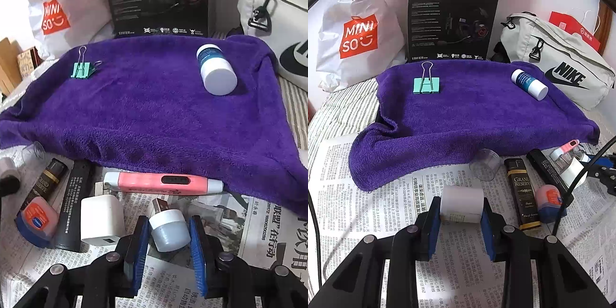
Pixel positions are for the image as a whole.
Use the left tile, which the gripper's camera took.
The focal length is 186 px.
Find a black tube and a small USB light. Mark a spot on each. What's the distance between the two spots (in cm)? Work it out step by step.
Black tube: at (73, 207), depth ≈ 12.9 cm
Small USB light: at (169, 230), depth ≈ 10.4 cm
Gap across the image ≈ 7.4 cm
Depth gap = 12.9 − 10.4 = 2.5 cm
Distance = √(gap across the image² + depth gap²) = √(7.4² + 2.5²) = 7.8 cm
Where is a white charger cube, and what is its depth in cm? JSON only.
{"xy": [101, 222], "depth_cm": 10.6}
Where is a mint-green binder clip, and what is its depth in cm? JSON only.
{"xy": [83, 68], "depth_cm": 23.1}
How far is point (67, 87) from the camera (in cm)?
23.7
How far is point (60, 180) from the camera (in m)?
0.155
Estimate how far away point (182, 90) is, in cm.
19.5
